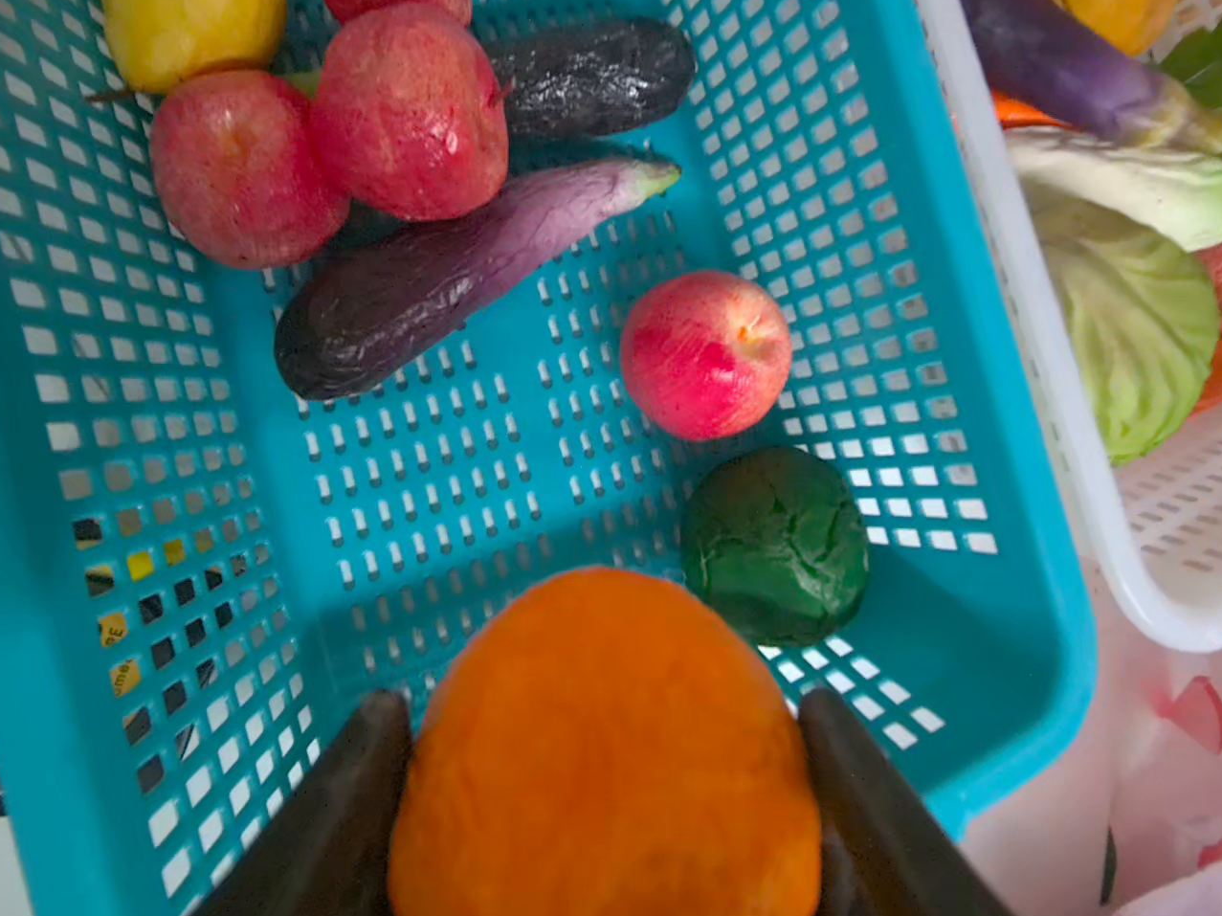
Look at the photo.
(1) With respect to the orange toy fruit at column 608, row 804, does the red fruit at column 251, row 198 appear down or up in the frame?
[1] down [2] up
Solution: 2
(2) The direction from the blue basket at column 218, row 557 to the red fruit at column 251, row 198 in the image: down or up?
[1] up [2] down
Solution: 1
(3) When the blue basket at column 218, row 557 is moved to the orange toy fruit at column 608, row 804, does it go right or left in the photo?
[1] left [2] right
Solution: 2
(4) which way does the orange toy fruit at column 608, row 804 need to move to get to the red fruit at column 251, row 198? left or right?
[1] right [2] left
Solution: 2
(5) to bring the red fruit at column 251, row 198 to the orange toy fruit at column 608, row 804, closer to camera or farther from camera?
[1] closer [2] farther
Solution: 1
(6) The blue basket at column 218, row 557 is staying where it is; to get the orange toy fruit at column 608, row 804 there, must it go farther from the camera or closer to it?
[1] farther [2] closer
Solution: 1
